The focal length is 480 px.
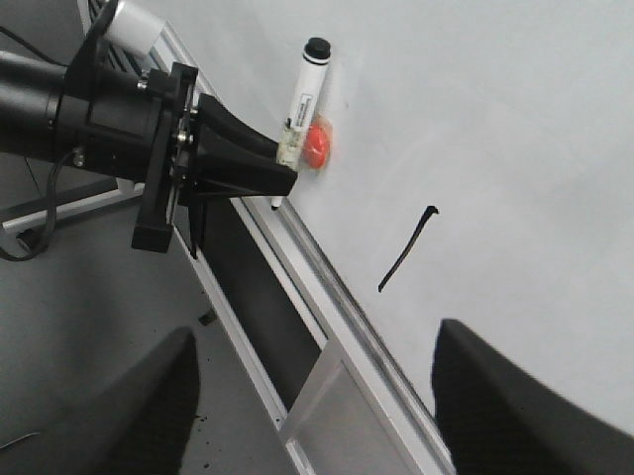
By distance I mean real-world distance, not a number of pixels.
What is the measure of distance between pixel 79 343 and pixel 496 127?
1.186 metres

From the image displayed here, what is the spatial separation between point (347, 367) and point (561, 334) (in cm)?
22.2

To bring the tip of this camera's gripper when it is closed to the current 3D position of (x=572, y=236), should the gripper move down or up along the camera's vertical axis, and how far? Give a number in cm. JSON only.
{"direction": "up", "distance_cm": 2.8}

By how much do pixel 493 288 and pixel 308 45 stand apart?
0.154 meters

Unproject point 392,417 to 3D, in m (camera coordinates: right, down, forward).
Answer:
(0.054, 0.142, 0.364)

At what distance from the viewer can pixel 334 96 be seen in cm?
28.6

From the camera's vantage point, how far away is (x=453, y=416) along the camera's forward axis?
10.1 centimetres

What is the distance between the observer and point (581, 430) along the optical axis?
68 mm

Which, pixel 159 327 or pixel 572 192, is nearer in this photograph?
pixel 572 192

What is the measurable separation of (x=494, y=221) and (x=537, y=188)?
28 mm

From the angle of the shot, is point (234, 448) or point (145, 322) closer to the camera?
point (234, 448)

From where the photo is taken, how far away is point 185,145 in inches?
10.71

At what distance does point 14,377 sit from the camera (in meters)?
1.075

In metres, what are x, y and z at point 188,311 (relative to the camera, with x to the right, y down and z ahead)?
(-0.337, 0.215, 1.239)

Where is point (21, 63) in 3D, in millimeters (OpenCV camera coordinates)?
(-153, -84, 250)

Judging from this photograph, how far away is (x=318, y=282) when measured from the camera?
1.348ft

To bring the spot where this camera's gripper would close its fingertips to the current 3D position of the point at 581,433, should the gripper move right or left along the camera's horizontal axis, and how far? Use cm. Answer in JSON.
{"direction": "right", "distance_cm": 3.5}

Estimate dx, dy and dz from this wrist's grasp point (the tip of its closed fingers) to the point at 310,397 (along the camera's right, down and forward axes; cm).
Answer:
(-1.2, 14.7, 39.4)

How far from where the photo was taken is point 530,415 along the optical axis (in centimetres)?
7.3

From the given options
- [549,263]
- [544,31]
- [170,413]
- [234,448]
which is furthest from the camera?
[234,448]

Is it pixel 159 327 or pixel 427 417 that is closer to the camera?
pixel 427 417

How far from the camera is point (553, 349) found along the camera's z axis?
20.8 cm

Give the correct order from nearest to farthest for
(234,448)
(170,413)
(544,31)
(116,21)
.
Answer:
(170,413) < (544,31) < (116,21) < (234,448)

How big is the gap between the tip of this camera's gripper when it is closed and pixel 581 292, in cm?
12.2

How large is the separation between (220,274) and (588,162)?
0.624m

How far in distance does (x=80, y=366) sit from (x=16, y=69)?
1.033m

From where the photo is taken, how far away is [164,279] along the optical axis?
1278mm
